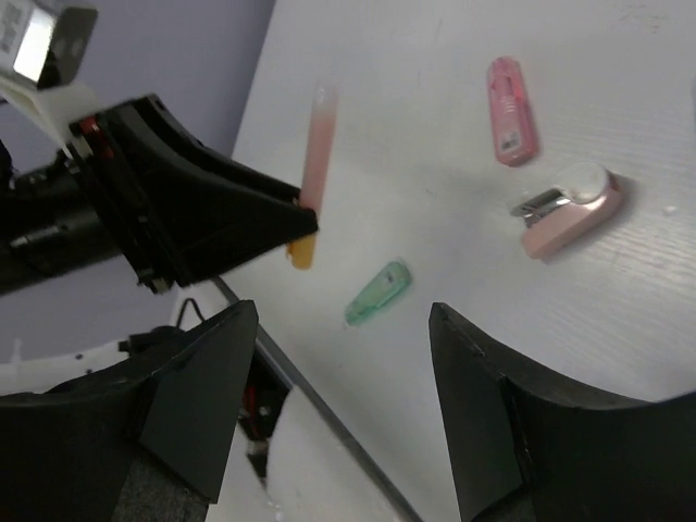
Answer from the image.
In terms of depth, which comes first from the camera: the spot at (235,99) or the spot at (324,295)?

the spot at (324,295)

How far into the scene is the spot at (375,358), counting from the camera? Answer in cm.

39.4 centimetres

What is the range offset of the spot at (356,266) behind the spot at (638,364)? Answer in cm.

19.4 centimetres

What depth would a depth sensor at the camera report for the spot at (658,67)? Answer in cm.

24.8 centimetres

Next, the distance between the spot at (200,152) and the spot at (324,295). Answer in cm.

23.9 centimetres

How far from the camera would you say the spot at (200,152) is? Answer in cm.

25.8 centimetres

